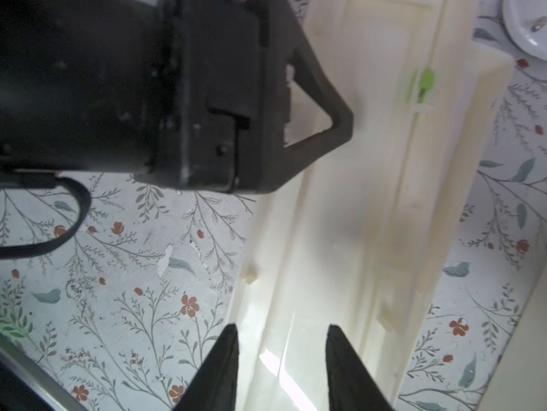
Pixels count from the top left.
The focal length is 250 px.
> From this vantage point, how far off is the spot at [147, 265]? Tell me briefly.
Approximately 9.7 in.
> Does the camera see the spot at [72, 410] at a greater distance than the spot at [92, 99]?
yes
> i need the depth for the spot at [9, 287]
Answer in a sentence.
It's 10.0 in away.
